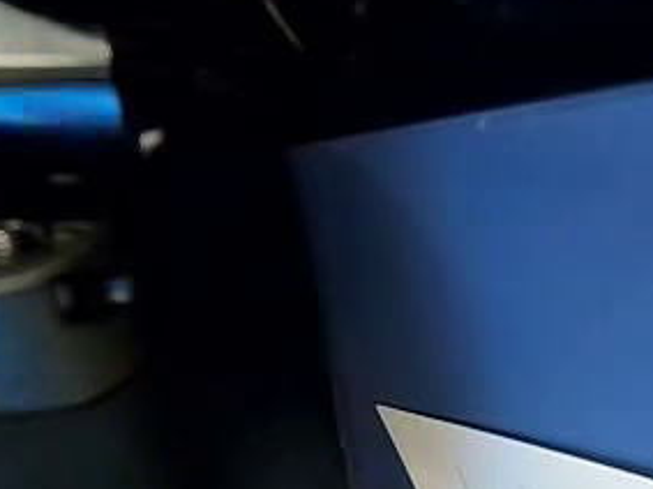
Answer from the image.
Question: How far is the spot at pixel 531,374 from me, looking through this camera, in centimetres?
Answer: Depth: 6.1 centimetres.

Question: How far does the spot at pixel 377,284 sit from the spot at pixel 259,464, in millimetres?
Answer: About 22 millimetres.

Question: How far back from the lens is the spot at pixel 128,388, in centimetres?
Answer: 5.8 centimetres, roughly.

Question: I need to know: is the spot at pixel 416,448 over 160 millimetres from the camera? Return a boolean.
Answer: false

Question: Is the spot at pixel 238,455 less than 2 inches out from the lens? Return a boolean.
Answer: false

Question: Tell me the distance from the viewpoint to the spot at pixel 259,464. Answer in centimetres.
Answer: It's roughly 7.2 centimetres from the lens.

